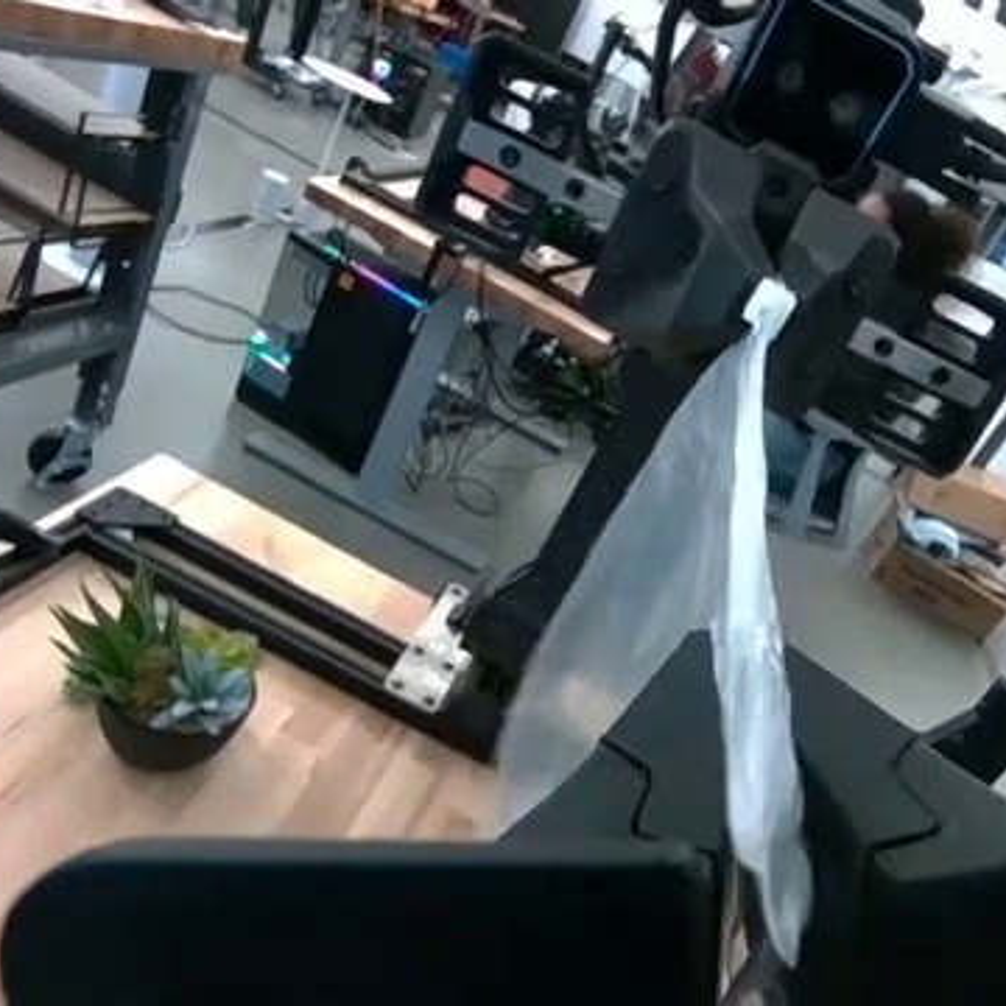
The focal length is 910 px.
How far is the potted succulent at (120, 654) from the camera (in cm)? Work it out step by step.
True size: about 13.6 cm
Endpoints: (54, 612), (235, 729)
Apparent size = sqrt((235 - 54)^2 + (729 - 612)^2) = 216 px
Depth = focal length * true size / apparent size = 910 * 13.6 / 216 = 57.3 cm
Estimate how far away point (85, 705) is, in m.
0.635
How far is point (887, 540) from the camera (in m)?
3.571
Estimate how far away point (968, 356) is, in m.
0.277
